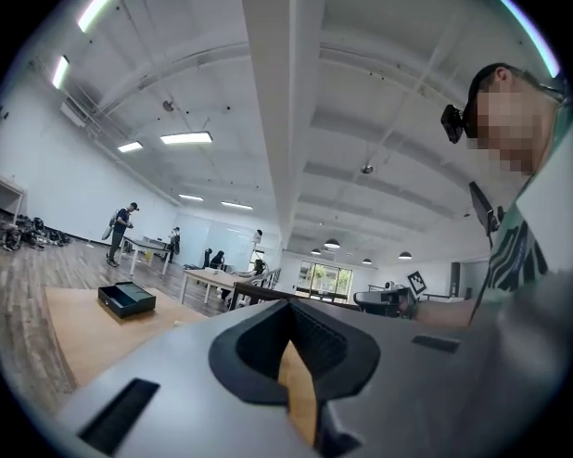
quick check: the spot at pixel (205, 114) or the spot at pixel (255, 180) closer to cam? Reply in plain English.
Answer: The spot at pixel (205, 114).
Of the spot at pixel (282, 214) and the spot at pixel (365, 112), is the latter farther from the camera?
Answer: no
Need depth of the spot at pixel (287, 179) from the camera. Reply in plain English.
Answer: I'd say 5.2 ft.
closer to camera: the spot at pixel (255, 161) or the spot at pixel (371, 233)? Reply in plain English.
Answer: The closer one is the spot at pixel (255, 161).
what is distance between the spot at pixel (287, 179) and the spot at pixel (365, 112)
Reply in plain English.
Answer: That's roughly 5.8 ft.
